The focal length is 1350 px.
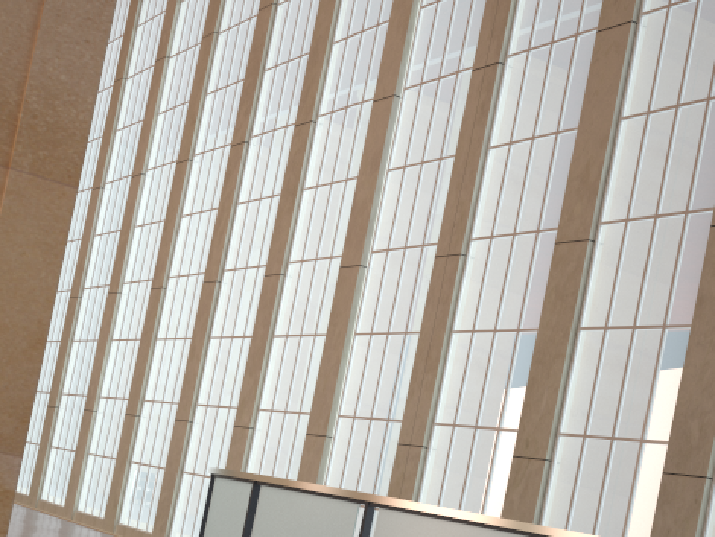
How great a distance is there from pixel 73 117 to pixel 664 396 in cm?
1191

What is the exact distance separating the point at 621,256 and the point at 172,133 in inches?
777

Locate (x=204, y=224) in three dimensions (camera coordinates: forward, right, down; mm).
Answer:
(34886, -3931, -1138)

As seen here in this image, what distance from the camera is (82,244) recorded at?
4218 cm

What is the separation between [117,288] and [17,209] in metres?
29.1

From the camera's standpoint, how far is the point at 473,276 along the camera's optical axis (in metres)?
24.4

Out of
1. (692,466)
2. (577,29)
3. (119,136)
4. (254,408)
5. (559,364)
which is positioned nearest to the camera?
(692,466)

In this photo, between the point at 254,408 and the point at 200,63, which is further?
the point at 200,63

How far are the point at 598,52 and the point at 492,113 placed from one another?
2719 millimetres

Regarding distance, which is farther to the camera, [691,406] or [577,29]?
[577,29]

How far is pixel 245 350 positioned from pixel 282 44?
768 centimetres

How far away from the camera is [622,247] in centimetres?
2128

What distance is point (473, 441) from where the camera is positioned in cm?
2301

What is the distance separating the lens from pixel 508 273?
23535mm

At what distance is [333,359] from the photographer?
89.8 feet

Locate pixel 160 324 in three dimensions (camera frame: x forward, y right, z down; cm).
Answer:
(3571, -523, 147)

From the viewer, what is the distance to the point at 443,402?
79.1 ft

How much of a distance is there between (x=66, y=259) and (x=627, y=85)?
25531 mm

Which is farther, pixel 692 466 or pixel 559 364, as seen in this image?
pixel 559 364

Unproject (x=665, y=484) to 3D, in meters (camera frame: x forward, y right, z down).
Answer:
(18.99, 4.24, 3.00)

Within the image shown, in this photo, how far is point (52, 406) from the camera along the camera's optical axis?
4103cm

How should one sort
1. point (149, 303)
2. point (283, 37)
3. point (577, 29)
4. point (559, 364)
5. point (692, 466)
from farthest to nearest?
point (149, 303)
point (283, 37)
point (577, 29)
point (559, 364)
point (692, 466)

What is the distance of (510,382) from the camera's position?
893 inches
